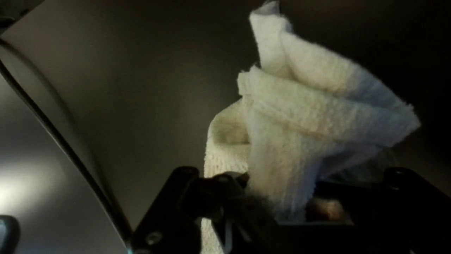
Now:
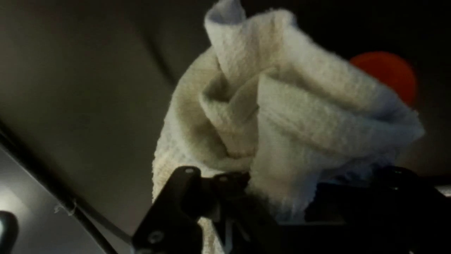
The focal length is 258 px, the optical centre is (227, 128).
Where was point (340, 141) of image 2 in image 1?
moved
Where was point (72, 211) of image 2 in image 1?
out of view
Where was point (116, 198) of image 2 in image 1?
out of view
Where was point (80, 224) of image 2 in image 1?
out of view
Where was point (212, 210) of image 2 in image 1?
on the gripper
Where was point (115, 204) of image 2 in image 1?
out of view
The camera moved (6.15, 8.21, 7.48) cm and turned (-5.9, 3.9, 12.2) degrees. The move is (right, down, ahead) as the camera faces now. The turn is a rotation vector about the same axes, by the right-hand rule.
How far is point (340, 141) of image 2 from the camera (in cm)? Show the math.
Same point in image 1: it moved, so can't triangulate
Estimated depth ≈ 11.0 cm
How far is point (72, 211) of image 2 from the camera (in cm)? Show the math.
Same point in image 1: out of view, so can't triangulate
Estimated depth ≈ 26.8 cm
